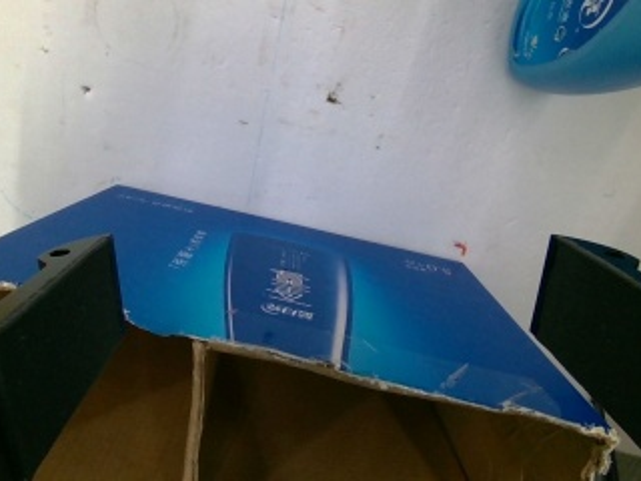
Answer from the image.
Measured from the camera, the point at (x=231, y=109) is 27.2 cm away.
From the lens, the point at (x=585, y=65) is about 20.5 cm away.
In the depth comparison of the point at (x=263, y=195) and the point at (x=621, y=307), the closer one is the point at (x=621, y=307).
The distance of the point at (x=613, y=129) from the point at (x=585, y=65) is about 10.9 cm.
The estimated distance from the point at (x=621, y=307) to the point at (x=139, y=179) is 27.2 cm.
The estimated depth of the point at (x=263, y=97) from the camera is 27.1 cm.
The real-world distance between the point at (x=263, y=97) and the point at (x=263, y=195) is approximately 6.3 cm.
